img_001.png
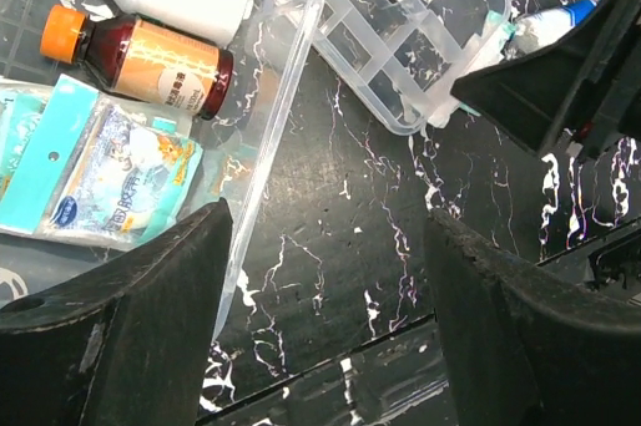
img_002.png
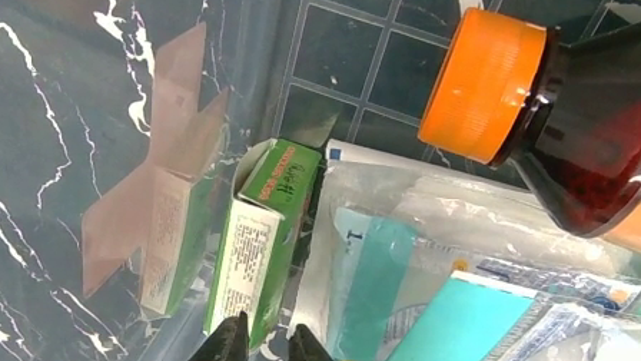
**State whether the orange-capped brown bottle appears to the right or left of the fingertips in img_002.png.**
Right

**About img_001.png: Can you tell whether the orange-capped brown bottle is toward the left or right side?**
Left

